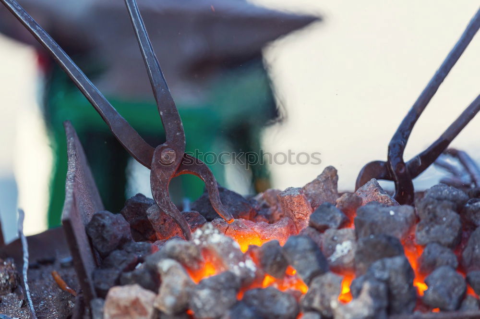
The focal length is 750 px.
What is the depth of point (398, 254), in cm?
57.6
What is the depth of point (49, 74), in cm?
102.3
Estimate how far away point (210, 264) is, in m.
0.600
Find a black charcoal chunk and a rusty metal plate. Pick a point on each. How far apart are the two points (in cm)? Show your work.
Black charcoal chunk: pixel (227, 202), depth ≈ 76.8 cm
Rusty metal plate: pixel (80, 212), depth ≈ 62.9 cm
Offset across the image ≈ 12.2 cm
Depth offset = 76.8 - 62.9 = 13.9 cm
Total distance = √(offset across the image² + depth offset²) = √(12.2² + 13.9²) = 18.5 cm
